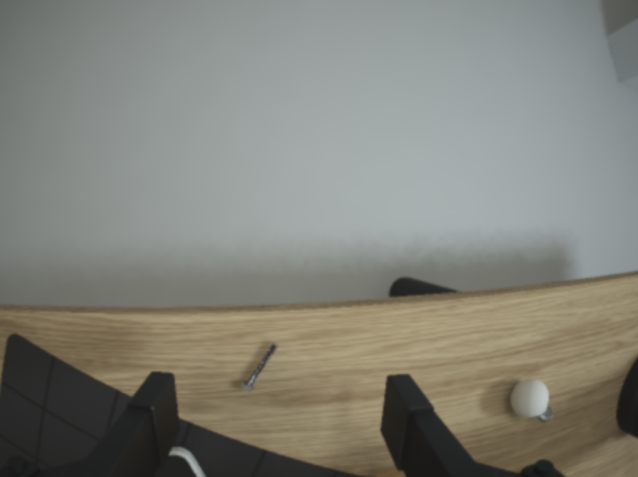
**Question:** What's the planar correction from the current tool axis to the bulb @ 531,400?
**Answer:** 16.1cm right; 5.5cm down

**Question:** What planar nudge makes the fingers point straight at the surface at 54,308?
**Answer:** 15.6cm left; 0.0cm up

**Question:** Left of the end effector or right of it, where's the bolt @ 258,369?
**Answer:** Left

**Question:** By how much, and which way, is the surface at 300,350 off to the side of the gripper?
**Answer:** 1.1cm right

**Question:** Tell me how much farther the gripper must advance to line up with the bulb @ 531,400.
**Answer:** Around 7.0cm

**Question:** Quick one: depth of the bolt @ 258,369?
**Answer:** Around 20.7cm

